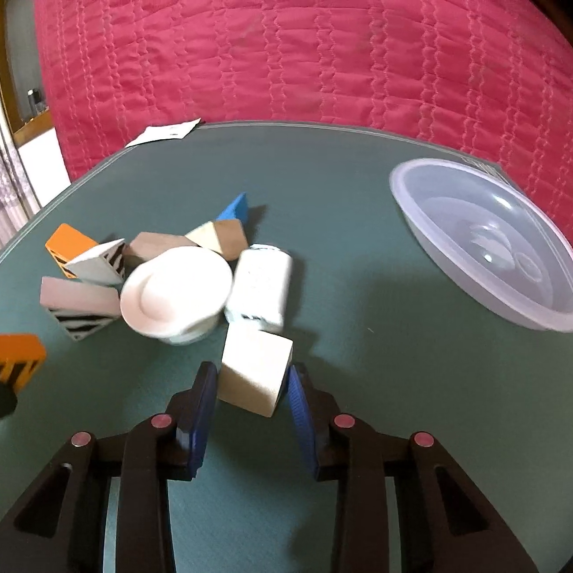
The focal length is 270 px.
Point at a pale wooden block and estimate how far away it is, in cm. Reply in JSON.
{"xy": [254, 375], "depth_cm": 11.7}
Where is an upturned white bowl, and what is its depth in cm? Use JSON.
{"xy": [175, 295], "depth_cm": 14.4}
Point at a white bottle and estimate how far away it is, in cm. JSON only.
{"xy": [261, 284], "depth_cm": 14.5}
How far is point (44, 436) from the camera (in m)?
0.11
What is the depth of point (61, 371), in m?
0.14
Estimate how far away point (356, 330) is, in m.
0.14
